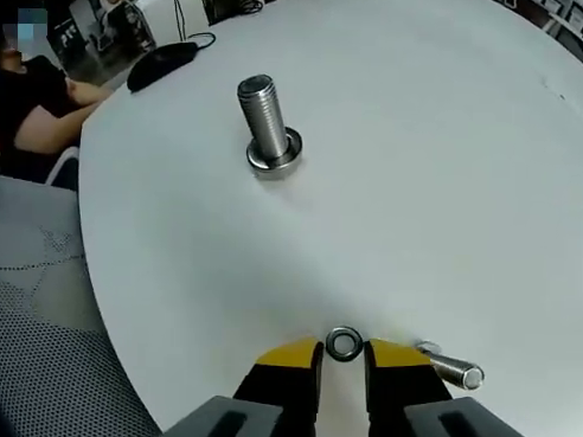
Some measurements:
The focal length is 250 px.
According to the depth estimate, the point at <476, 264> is 12.1 cm from the camera.
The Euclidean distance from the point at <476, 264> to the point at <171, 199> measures 21.8 cm.
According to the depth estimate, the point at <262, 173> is 17.1 cm from the camera.
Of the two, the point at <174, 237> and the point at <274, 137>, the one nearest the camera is the point at <274, 137>.
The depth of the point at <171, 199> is 17.8 cm.
